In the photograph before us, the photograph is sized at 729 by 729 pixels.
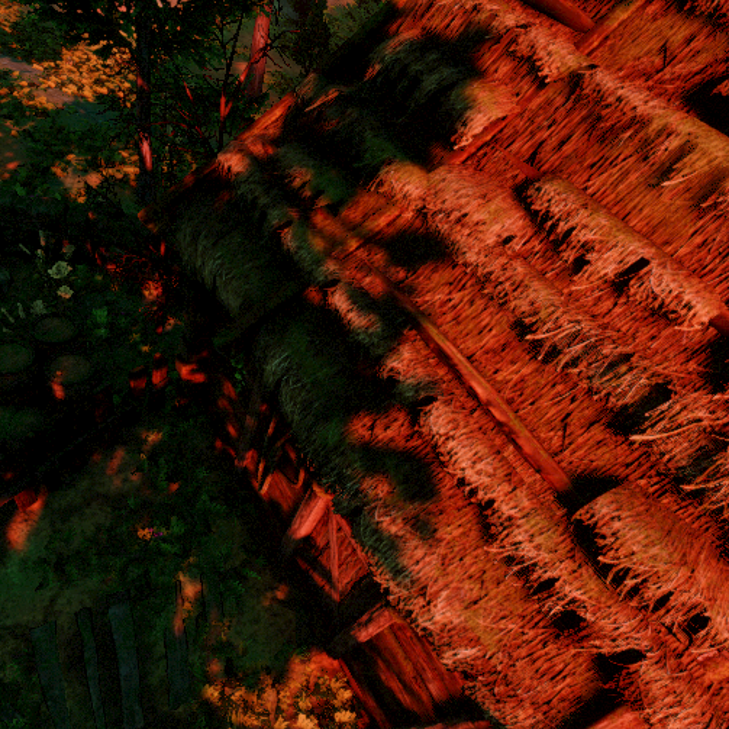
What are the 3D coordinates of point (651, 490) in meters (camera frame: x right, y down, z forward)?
(1.90, 0.86, 3.14)

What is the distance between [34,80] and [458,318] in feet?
54.0

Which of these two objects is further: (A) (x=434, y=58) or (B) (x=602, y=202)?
(A) (x=434, y=58)

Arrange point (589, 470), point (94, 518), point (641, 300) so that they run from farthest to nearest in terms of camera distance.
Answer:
1. point (94, 518)
2. point (641, 300)
3. point (589, 470)

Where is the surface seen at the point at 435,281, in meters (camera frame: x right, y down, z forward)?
(0.61, -0.70, 4.16)

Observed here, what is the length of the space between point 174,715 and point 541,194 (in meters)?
6.53

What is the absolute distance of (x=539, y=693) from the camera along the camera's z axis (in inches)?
114

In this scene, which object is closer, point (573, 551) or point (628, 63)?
point (573, 551)

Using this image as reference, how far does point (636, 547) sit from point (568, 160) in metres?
3.06

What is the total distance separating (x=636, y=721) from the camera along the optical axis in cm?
268

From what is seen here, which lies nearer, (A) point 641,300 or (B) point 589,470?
(B) point 589,470

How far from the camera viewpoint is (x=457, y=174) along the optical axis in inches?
170

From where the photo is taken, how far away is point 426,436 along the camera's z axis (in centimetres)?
361

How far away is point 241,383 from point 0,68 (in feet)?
48.1

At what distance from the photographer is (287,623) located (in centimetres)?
588

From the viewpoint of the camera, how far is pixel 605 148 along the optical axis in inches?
156

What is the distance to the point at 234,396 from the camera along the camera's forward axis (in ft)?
21.4

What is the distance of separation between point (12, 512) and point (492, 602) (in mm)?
6068

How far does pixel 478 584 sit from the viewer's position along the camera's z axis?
127 inches

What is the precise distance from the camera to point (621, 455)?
10.7ft

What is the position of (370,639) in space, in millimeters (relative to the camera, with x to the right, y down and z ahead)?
(60, 3109, 4971)

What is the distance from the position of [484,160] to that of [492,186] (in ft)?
1.12

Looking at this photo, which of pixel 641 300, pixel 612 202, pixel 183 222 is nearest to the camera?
pixel 641 300
